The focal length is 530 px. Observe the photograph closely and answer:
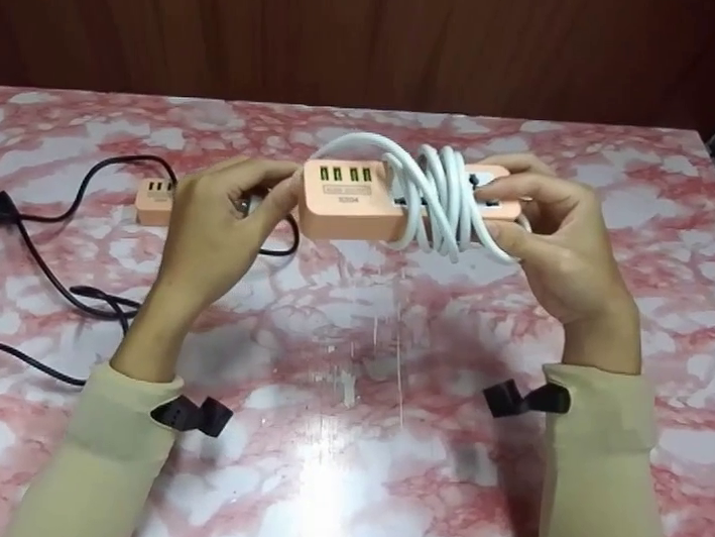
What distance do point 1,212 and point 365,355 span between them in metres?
0.429

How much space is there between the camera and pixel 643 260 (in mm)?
687

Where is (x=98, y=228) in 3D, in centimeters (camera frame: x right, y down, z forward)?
(-30.4, -4.6, 60.6)

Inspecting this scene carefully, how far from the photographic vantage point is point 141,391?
0.358 metres

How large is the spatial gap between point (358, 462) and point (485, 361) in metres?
0.179

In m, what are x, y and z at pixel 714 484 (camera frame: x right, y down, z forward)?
(0.350, 0.212, 0.538)

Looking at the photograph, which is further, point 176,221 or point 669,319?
point 669,319

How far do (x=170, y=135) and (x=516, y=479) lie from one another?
1.920 feet

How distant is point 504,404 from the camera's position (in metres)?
0.426

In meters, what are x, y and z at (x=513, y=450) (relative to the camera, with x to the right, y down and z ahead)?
(0.153, 0.179, 0.527)

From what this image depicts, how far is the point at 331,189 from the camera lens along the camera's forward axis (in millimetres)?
373

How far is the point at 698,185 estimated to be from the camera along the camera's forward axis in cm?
77.6

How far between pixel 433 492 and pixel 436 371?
0.402 ft

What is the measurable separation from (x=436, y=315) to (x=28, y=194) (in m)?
0.506

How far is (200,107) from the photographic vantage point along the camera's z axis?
2.430ft

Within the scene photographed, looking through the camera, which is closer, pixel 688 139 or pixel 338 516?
pixel 338 516

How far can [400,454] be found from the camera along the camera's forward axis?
509 millimetres

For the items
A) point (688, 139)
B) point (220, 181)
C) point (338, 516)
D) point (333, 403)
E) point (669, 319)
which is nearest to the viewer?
point (220, 181)

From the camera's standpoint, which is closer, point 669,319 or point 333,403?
point 333,403

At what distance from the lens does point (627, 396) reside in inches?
15.61

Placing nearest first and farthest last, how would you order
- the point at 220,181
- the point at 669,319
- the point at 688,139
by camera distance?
the point at 220,181, the point at 669,319, the point at 688,139

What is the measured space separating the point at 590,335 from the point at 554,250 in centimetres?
8.1

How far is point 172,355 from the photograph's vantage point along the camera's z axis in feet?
1.284
